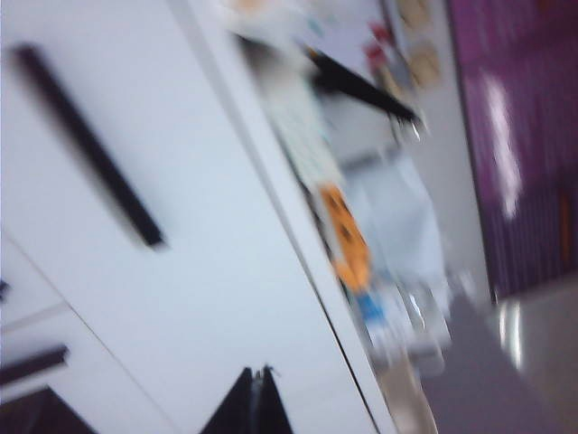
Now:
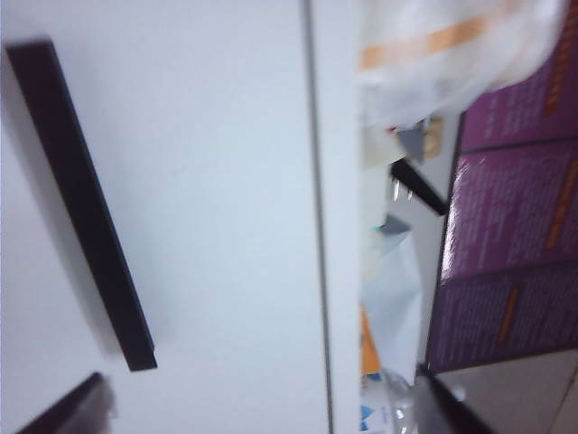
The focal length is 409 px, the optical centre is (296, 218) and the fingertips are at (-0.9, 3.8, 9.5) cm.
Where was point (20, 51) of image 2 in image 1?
[22, 52]
